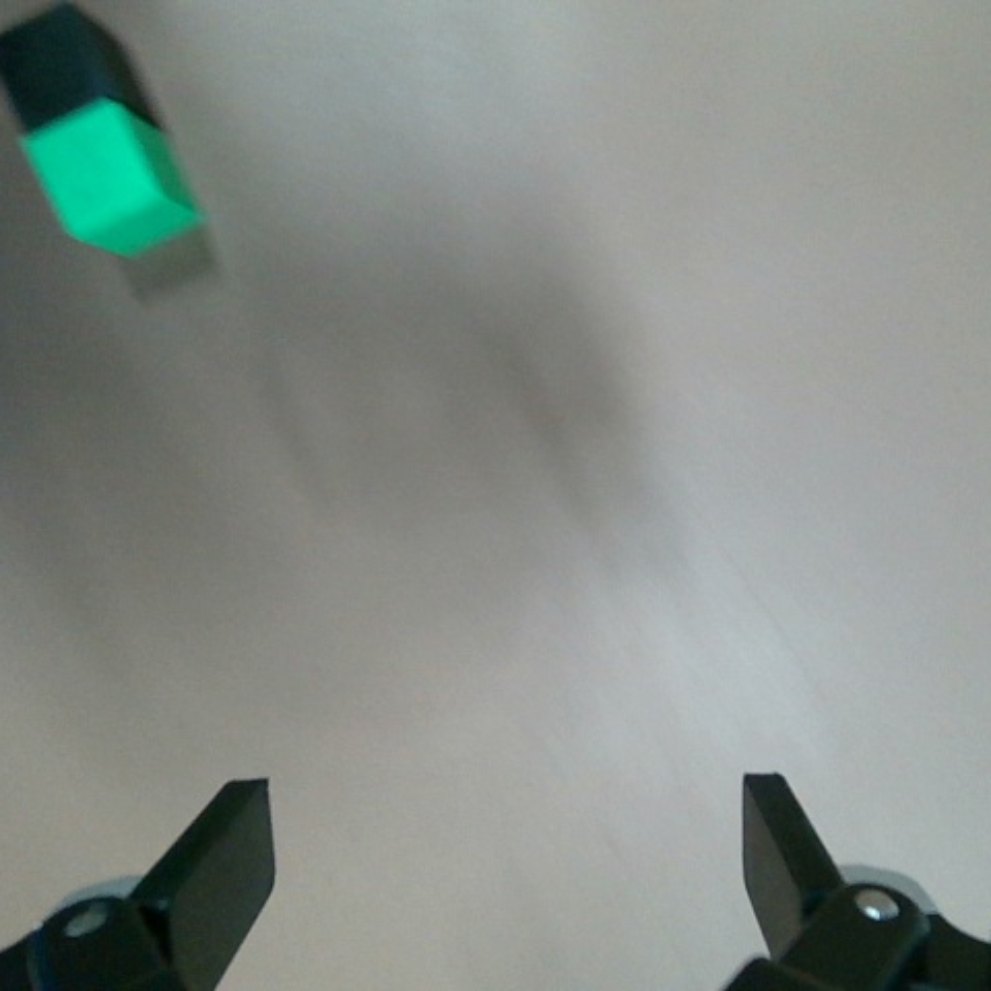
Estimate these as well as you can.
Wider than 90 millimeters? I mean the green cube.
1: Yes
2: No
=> 2: No
